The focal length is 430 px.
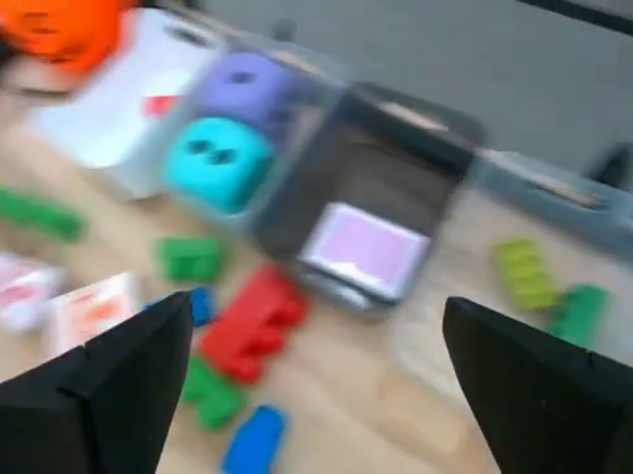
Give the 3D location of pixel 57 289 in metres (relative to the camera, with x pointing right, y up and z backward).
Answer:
(-0.273, -0.055, -0.427)

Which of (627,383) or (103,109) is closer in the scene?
(627,383)

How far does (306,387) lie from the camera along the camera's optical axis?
1.227 feet

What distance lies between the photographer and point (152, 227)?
455 millimetres

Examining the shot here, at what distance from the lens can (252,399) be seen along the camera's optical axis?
1.223 ft

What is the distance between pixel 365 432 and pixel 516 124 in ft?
4.77

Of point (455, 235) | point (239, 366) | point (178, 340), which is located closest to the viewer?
point (178, 340)

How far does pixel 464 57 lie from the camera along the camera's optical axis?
5.530 feet

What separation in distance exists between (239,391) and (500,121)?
4.820 feet

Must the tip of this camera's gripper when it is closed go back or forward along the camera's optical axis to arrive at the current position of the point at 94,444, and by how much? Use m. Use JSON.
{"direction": "back", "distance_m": 0.051}

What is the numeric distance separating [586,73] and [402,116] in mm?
1539

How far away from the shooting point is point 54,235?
453 mm

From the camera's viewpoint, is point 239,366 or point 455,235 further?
point 455,235

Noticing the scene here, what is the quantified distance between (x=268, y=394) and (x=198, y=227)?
7.39 inches

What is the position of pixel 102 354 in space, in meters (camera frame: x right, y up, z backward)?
(-0.035, -0.020, -0.068)

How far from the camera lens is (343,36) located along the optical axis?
5.864 ft

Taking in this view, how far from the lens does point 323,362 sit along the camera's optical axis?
38.2 cm

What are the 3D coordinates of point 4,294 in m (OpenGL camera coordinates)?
(-0.321, -0.059, -0.413)

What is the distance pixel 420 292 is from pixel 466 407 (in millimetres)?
102

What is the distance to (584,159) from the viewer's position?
1.46m

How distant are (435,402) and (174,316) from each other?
326 millimetres

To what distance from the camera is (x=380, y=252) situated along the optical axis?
39.4 cm

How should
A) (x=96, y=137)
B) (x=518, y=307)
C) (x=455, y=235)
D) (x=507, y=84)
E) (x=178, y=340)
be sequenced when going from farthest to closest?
1. (x=507, y=84)
2. (x=96, y=137)
3. (x=455, y=235)
4. (x=518, y=307)
5. (x=178, y=340)

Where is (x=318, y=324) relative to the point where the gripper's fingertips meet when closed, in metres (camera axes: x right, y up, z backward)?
(0.000, -0.062, -0.287)

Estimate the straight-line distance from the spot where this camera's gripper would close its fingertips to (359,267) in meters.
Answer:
0.28

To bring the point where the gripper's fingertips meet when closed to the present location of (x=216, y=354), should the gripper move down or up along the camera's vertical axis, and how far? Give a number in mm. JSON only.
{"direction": "down", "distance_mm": 82}

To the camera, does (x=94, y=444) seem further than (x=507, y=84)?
No
